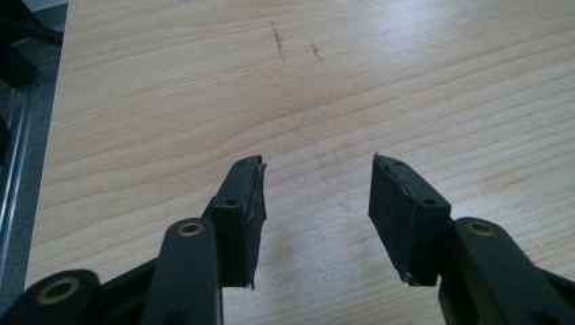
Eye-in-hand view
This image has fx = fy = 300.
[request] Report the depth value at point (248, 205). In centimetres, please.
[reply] Roughly 8.0 centimetres from the viewpoint.
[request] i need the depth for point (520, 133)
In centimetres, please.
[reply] 14.3 centimetres or so.
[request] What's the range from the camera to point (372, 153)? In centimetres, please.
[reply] It's roughly 14.6 centimetres from the lens.
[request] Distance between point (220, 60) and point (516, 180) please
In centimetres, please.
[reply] About 17.3 centimetres.
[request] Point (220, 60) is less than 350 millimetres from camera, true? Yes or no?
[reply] Yes
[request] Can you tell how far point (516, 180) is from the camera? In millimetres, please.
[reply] Maybe 132 millimetres.
